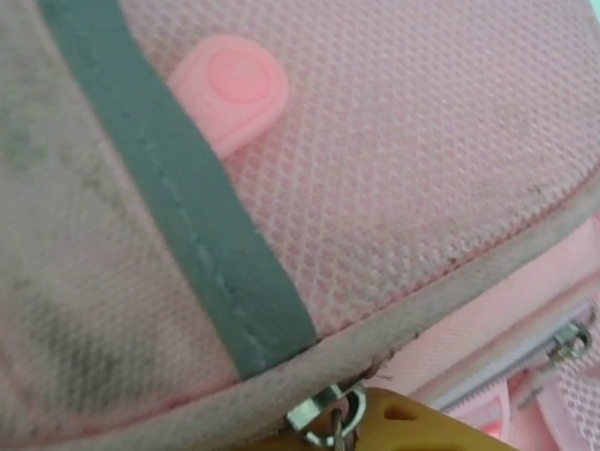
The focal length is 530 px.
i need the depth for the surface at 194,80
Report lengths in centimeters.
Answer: 8.1
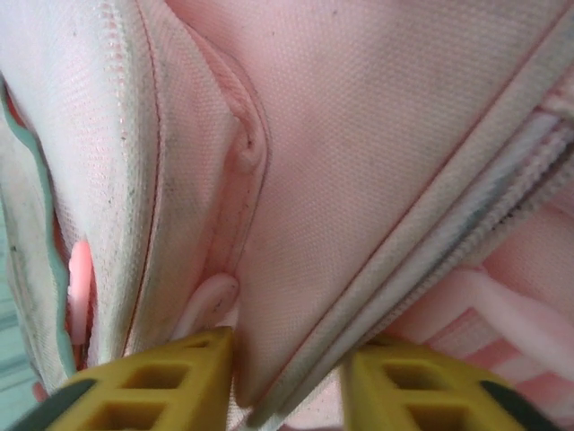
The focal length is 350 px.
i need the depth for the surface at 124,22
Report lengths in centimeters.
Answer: 6.6
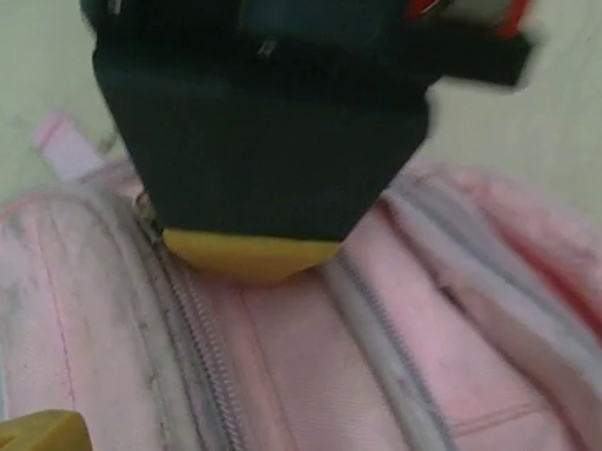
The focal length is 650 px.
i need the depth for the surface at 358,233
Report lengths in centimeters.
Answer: 17.8
